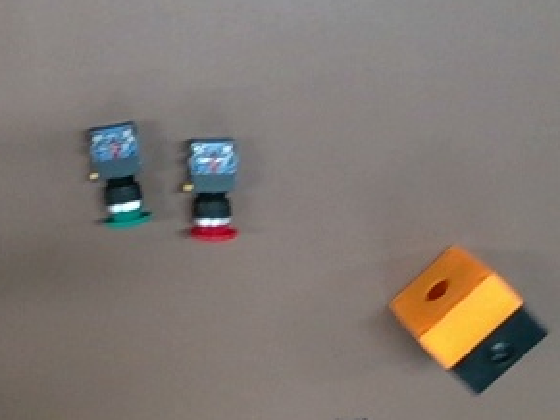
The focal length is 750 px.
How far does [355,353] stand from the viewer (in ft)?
2.106

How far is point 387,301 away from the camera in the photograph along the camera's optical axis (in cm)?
63.5

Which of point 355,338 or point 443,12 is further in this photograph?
point 355,338

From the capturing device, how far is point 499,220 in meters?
0.633

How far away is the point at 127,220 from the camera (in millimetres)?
559

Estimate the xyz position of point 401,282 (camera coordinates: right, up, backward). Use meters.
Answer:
(0.096, -0.058, -0.633)

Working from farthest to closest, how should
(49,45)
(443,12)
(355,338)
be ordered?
(355,338), (443,12), (49,45)

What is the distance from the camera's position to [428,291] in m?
0.607

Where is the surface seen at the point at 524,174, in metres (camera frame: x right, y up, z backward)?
(0.191, 0.029, -0.626)

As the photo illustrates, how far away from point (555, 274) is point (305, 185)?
0.725 ft

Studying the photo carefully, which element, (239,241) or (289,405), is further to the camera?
(289,405)

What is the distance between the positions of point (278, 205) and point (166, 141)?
0.336ft

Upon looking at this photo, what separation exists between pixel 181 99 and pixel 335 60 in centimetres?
12.2

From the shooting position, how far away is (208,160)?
1.835 ft

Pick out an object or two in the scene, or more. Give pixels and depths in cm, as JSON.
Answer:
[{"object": "red button", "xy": [212, 207], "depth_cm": 56.8}, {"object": "orange box", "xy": [447, 301], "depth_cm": 57.6}]

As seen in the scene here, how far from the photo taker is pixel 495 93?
60.6cm

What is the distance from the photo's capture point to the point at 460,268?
0.597 metres

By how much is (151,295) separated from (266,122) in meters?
0.168
